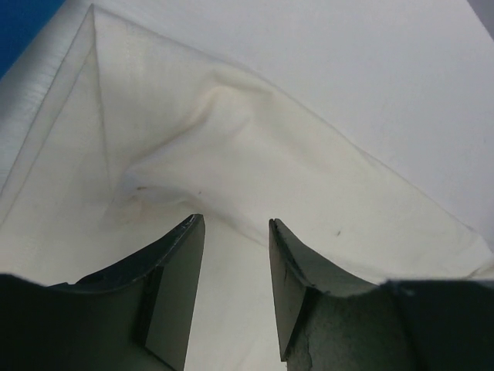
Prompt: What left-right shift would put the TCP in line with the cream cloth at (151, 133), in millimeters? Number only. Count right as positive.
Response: -52

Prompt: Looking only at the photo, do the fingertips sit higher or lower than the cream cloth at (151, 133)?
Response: lower

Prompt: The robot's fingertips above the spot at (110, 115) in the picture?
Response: no

